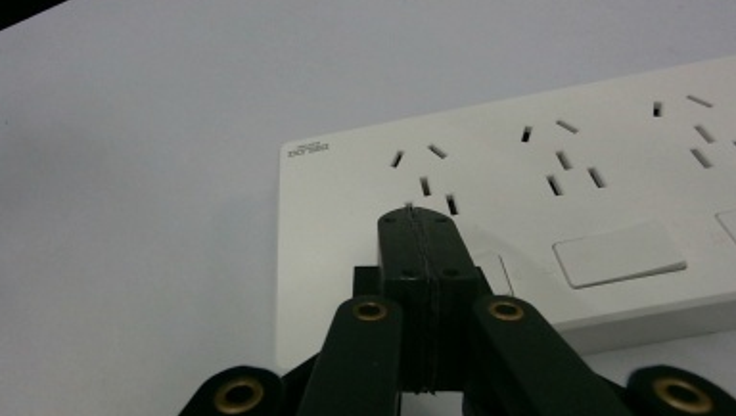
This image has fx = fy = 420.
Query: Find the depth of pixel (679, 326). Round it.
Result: About 0.11m
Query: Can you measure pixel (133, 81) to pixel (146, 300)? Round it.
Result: About 0.16m
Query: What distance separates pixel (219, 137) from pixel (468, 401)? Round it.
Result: About 0.17m
